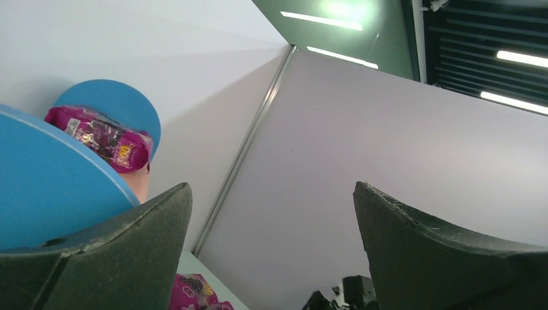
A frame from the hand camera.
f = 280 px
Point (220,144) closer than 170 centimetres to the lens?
yes
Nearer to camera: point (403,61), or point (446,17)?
point (446,17)
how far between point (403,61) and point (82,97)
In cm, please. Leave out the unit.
306.2
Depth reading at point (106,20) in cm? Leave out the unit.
59.9
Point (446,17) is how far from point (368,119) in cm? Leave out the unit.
229.3
